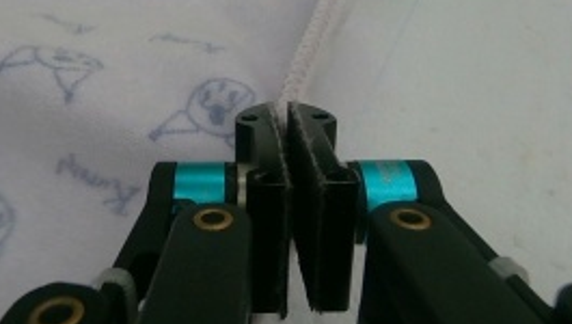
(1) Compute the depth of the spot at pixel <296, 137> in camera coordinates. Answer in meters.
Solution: 0.098 m
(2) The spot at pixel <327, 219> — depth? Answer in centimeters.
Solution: 8.1 cm
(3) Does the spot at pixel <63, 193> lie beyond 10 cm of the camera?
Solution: yes
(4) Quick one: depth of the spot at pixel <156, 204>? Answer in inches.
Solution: 3.2 in
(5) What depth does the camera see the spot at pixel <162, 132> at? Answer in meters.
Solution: 0.148 m
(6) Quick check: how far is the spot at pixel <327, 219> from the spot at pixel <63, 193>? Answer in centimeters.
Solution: 10.5 cm
